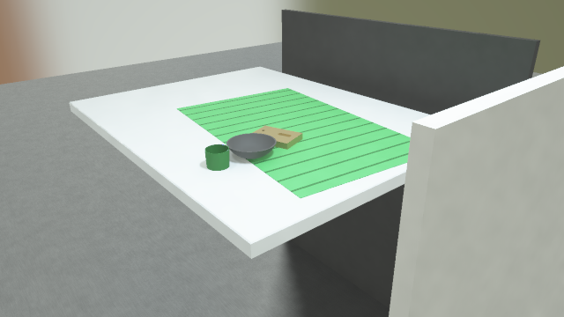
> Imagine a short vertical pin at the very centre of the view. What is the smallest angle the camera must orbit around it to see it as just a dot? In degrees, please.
Roughly 65°
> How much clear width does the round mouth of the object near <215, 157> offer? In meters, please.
Roughly 0.043 m
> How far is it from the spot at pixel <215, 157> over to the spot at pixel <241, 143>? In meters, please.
Roughly 0.108 m
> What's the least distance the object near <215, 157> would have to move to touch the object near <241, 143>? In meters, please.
Roughly 0.007 m
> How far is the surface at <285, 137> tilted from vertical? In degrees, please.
Roughly 88°
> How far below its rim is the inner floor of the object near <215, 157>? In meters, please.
Roughly 0.033 m
